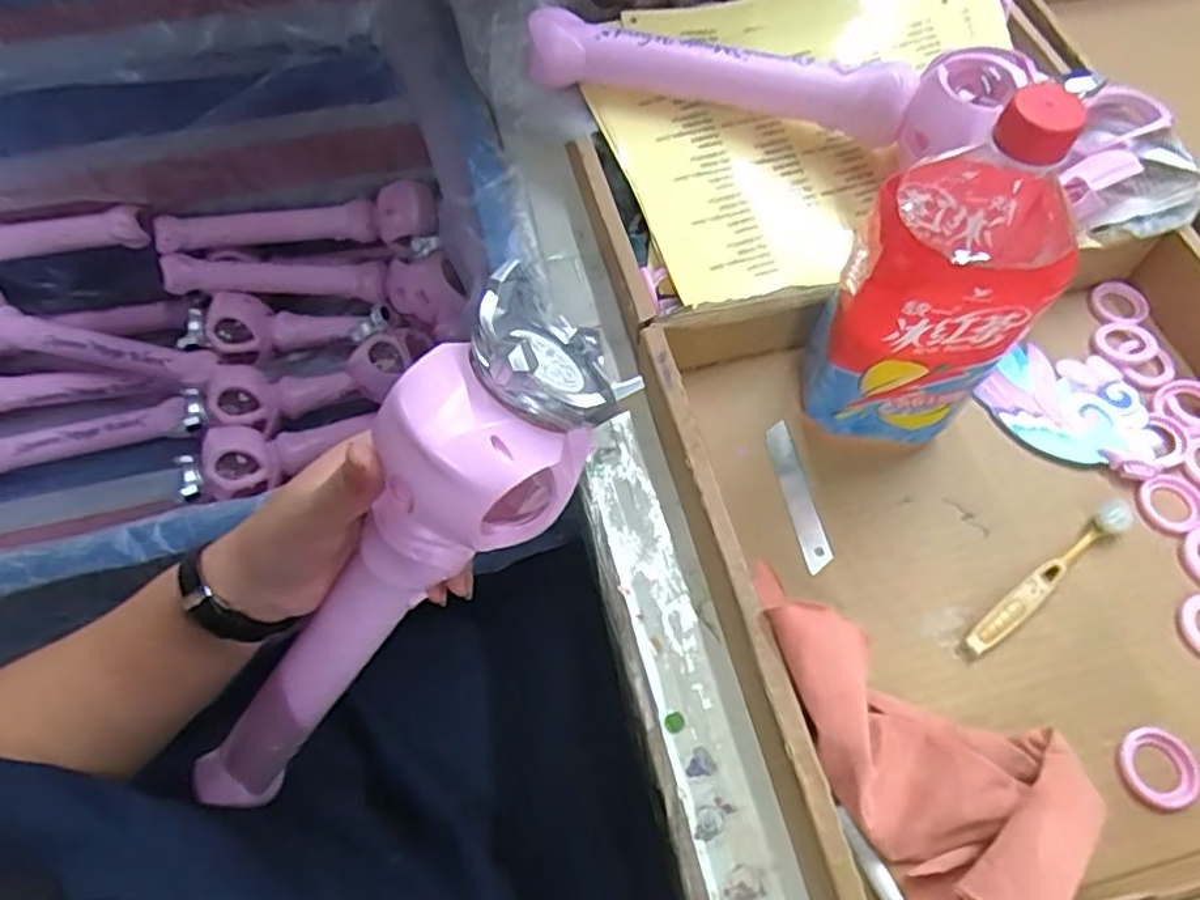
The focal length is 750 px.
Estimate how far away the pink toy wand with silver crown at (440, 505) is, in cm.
36.7
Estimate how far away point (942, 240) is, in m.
0.35
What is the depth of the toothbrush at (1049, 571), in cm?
42.8
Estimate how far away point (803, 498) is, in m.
0.45
